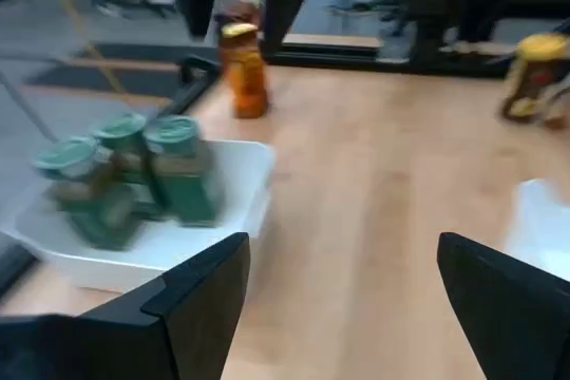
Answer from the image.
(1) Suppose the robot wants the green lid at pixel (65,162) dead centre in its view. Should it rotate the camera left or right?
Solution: left
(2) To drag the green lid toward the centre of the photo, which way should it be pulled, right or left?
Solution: right
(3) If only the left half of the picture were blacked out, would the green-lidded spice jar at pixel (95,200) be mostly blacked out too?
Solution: yes
